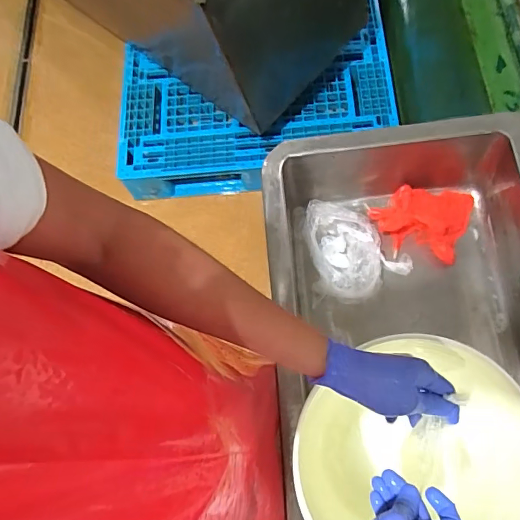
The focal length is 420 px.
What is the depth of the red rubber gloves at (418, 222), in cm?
90.2
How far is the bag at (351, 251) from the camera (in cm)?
87.7
